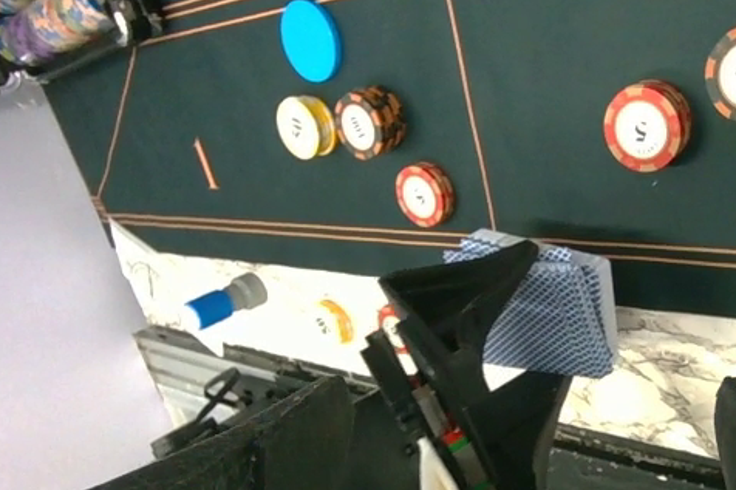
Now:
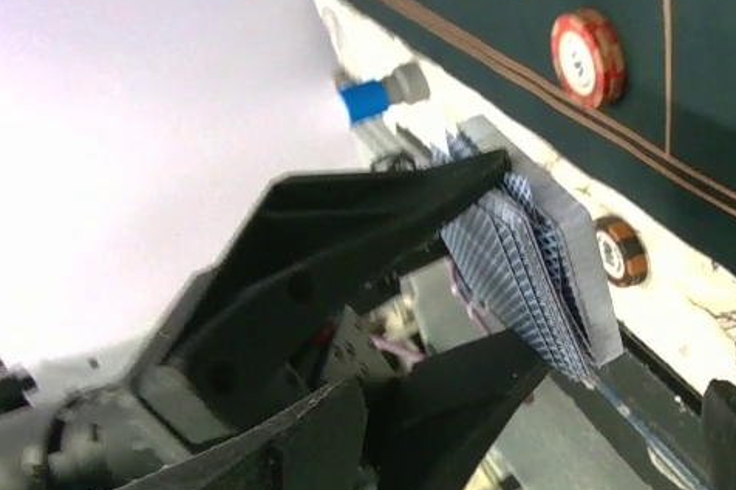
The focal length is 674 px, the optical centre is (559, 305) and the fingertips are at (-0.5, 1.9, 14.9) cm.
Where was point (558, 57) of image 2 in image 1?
[403, 199]
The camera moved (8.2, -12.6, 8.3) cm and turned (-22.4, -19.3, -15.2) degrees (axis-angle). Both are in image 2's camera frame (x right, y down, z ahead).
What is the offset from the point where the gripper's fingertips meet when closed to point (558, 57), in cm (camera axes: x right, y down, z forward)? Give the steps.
Match in image 1: (403, 199)
Lens distortion: small
Corrected for the turn = (403, 199) rotated by (22.4, 19.3, 15.2) degrees = (704, -114)
Shift in y = -114 - 57 = -171 px
Pixels from centre = -114 - 305 = -419 px
Depth = (focal length * move down - pixels from centre * move ahead) / shift = (674 * (-12.6) - (-419) * 8.3) / (-171) = (-8492.4 - (-3477.7)) / (-171) = -5014.7 / (-171) = 29.3 cm
Right of the camera = (x - centre x) * depth / focal length = (558 - 559) * 29.3 / 674 = 0.0 cm
Down from the camera = (y - centre y) * depth / focal length = (57 - 305) * 29.3 / 674 = -10.8 cm
From the fingertips = (right, down, depth) - fingertips = (0.0, -10.8, 29.3) - (-0.5, 1.9, 14.9) = (0.5, -12.7, 14.4) cm
Between the fingers? no
